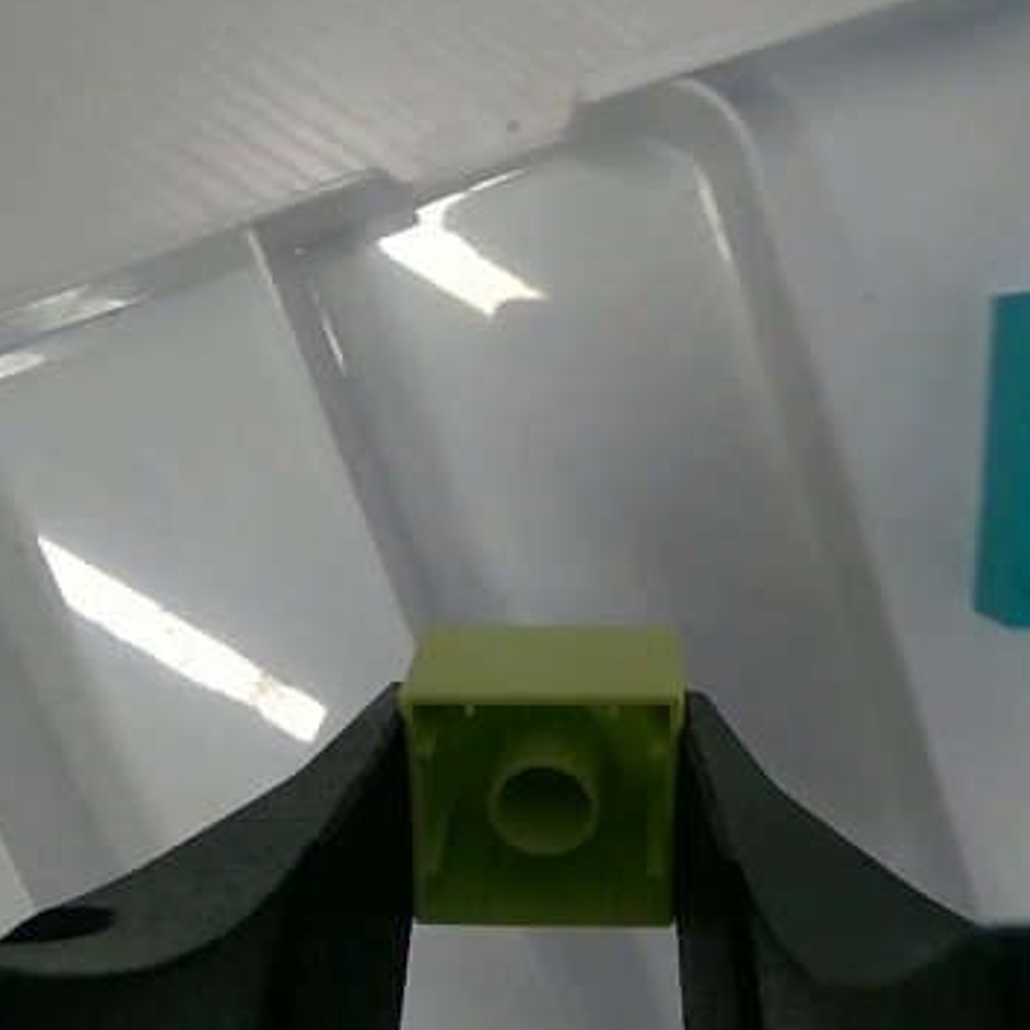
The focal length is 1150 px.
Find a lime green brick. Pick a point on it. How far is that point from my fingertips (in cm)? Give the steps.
Where the fingertips would meet: at (550, 708), depth: about 14.9 cm
Lime green brick: at (536, 727), depth: about 13.4 cm
Ahead = object depth - fingertip depth = 13.4 - 14.9 = -1.5 cm
Right of the fingertips: about -0.1 cm
Down from the fingertips: about 0.0 cm
Total distance = sqrt(ahead^2 + right^2 + down^2) = sqrt((-1.5)^2 + (-0.1)^2 + 0.0^2) = 1.5 cm
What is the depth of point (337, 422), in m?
0.21
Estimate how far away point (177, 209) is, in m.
0.20
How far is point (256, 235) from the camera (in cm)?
18.0
